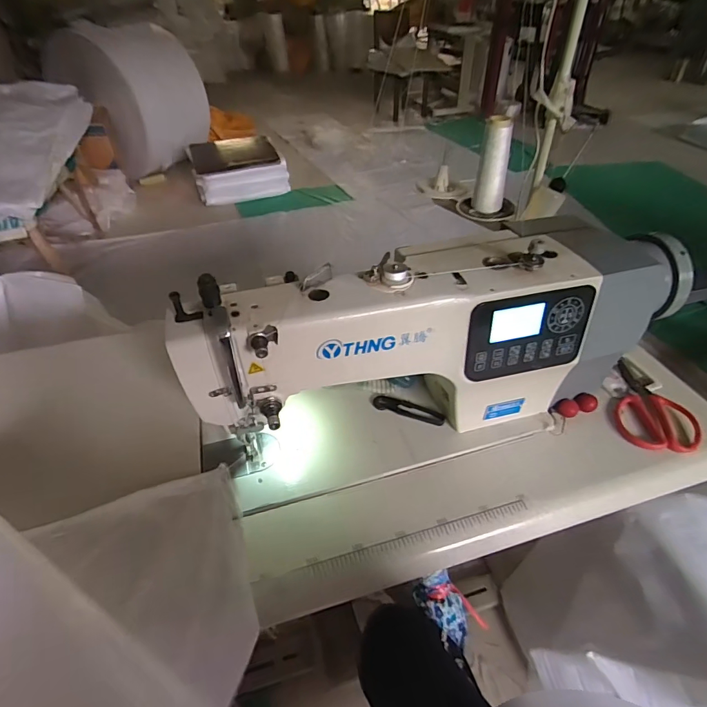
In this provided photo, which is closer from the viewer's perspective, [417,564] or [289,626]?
[417,564]

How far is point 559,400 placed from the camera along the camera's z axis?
62.1 cm

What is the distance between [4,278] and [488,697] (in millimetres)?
1599

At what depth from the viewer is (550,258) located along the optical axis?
49.5cm

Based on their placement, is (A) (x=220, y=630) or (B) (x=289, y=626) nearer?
(A) (x=220, y=630)

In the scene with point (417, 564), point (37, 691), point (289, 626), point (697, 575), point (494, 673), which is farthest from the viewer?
point (289, 626)

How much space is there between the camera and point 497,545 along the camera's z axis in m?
0.487

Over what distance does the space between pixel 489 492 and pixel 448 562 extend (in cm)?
9.7

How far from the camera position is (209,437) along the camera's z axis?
1.949 ft

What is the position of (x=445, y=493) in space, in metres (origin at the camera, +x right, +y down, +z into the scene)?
(0.110, 0.168, 0.518)

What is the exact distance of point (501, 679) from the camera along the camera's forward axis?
1.000 meters

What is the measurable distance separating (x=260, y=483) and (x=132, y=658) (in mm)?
235

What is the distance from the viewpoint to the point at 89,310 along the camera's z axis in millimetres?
1257

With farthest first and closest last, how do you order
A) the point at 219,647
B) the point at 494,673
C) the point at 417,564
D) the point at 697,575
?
the point at 494,673 → the point at 697,575 → the point at 417,564 → the point at 219,647

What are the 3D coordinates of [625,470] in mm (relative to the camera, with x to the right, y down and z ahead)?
(348, 150, 551)

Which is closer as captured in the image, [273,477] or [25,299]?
[273,477]

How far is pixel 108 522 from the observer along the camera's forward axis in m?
0.490

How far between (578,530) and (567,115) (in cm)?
73.8

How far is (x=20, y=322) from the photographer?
1201 mm

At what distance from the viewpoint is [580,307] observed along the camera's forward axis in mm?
488

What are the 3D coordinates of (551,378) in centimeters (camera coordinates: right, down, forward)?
(26.9, 3.5, 58.6)

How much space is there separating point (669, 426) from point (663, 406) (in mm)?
34

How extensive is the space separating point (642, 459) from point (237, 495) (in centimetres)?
51.6
